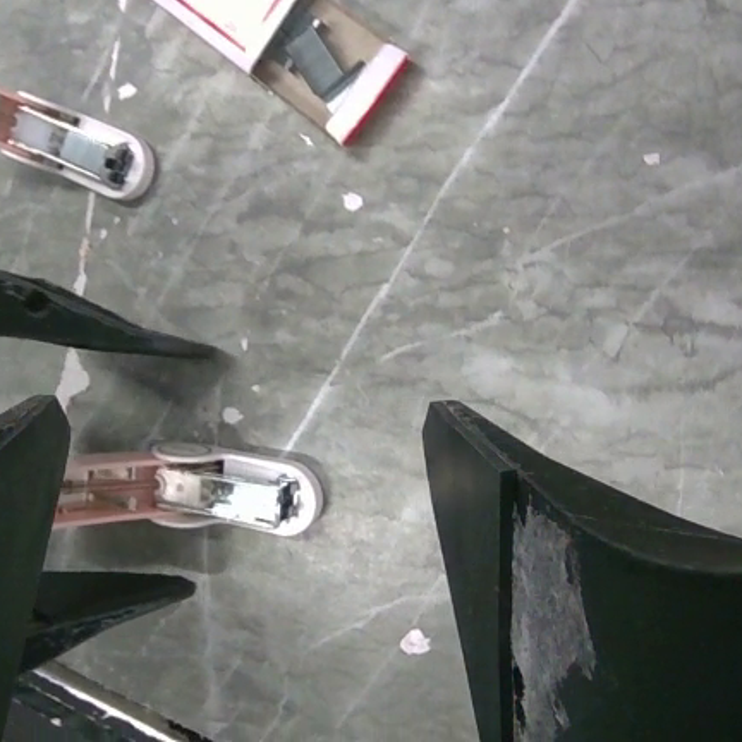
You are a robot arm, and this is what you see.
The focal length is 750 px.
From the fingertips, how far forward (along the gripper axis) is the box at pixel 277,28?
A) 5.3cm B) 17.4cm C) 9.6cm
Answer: B)
